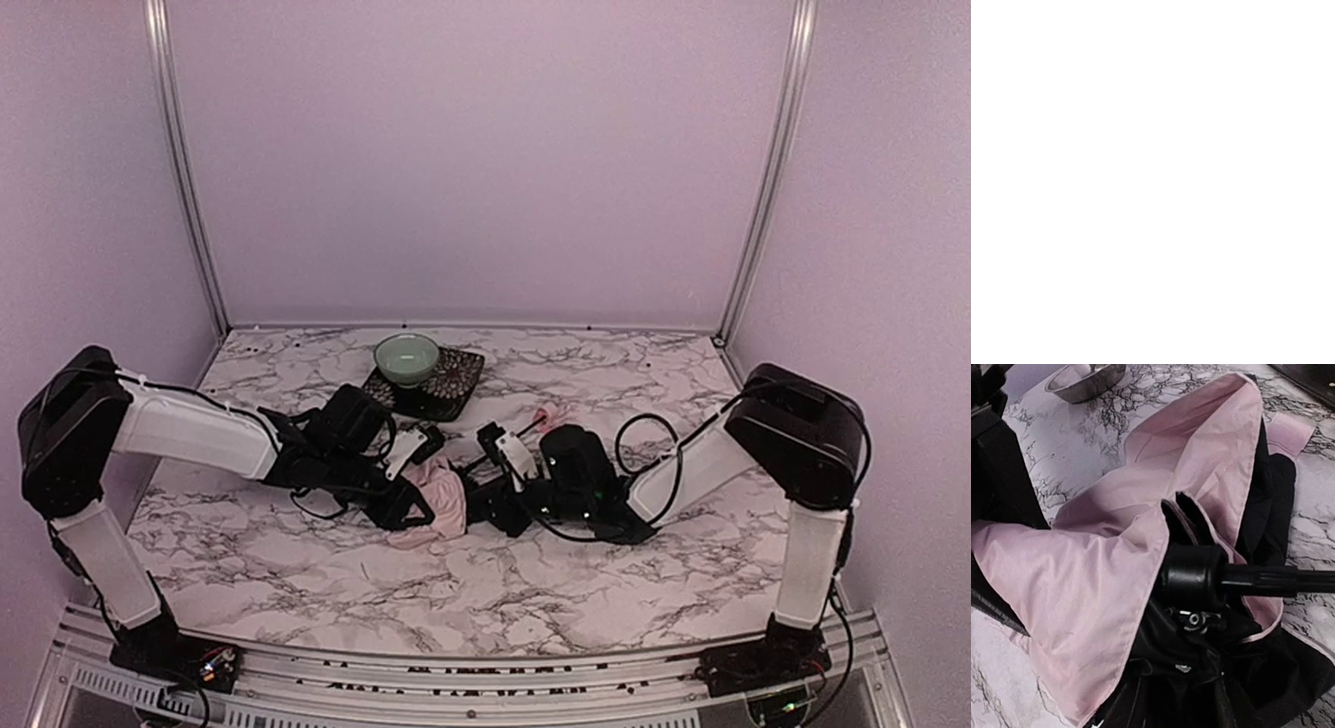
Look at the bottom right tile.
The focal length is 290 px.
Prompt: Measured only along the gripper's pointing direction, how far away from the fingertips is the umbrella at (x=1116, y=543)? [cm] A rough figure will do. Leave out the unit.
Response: 2

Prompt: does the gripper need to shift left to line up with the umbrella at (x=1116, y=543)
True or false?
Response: True

